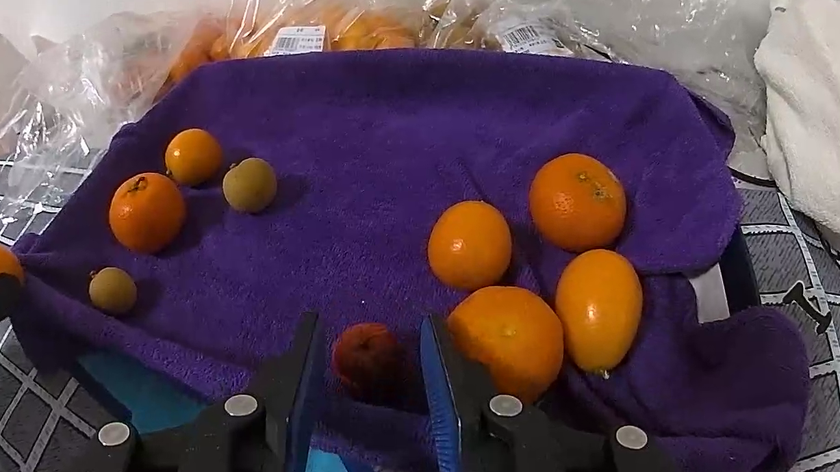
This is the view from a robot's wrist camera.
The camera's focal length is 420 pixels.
The arm must reach the small brown fruit at column 252, row 180, starting from the oval orange fruit at column 597, row 295; which direction across the image is that, right or left?
Answer: left
Pulled directly away from the camera, would the oval orange fruit at column 597, row 295 lead the way ahead of the small brown fruit at column 252, row 180?
Answer: no
From the camera's view, would pushing the small brown fruit at column 252, row 180 on its right side make it slide toward the oval orange fruit at column 597, row 295?
Answer: no
